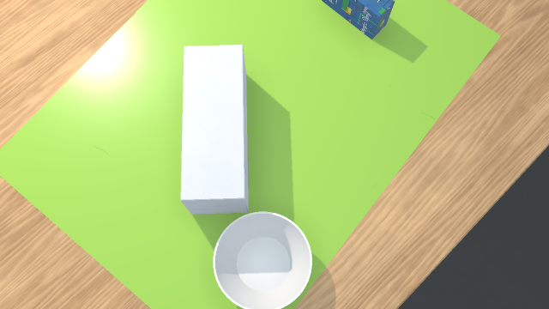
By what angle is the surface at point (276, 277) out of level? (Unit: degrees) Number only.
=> 0
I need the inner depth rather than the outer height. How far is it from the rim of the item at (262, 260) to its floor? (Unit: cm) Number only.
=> 3.2
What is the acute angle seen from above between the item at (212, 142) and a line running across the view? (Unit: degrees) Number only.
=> 88
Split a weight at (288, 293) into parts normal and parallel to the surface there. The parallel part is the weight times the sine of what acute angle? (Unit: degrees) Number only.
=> 57
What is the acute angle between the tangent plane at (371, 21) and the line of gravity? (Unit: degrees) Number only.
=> 0
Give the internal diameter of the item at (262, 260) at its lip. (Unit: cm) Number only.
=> 10.3
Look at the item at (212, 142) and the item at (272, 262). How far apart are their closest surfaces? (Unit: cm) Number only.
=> 0.8
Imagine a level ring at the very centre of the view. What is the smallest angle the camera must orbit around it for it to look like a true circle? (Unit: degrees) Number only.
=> 17
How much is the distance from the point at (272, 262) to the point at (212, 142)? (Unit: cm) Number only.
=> 15.4
